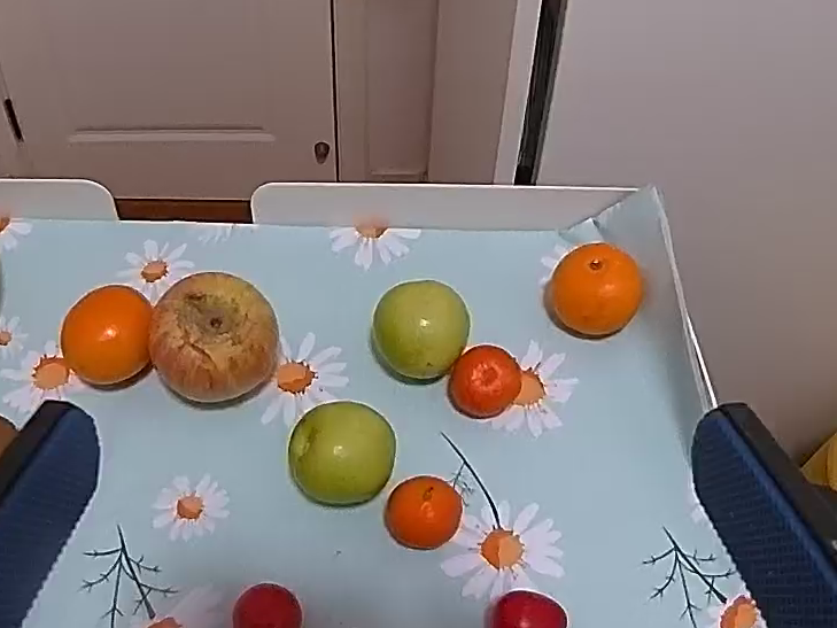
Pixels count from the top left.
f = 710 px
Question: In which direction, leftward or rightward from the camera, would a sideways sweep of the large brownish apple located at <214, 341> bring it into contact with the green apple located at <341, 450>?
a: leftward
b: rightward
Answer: b

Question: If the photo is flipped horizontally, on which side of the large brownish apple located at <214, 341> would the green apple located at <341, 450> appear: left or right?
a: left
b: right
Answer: a

